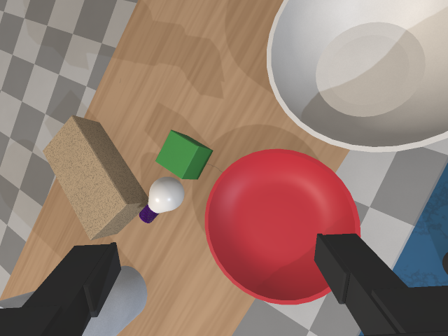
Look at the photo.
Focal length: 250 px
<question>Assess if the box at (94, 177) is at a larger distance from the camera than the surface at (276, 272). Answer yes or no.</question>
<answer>Yes.</answer>
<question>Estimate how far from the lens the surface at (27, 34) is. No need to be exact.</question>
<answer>0.32 m or so.</answer>
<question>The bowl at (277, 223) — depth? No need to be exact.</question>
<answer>0.19 m from the camera.</answer>
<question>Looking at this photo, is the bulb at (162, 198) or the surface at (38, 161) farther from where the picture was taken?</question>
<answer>The surface at (38, 161) is the farther one.</answer>
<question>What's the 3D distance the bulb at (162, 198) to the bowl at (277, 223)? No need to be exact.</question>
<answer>Looks like 0.09 m.</answer>
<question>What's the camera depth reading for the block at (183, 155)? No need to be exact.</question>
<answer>It's about 0.19 m away.</answer>
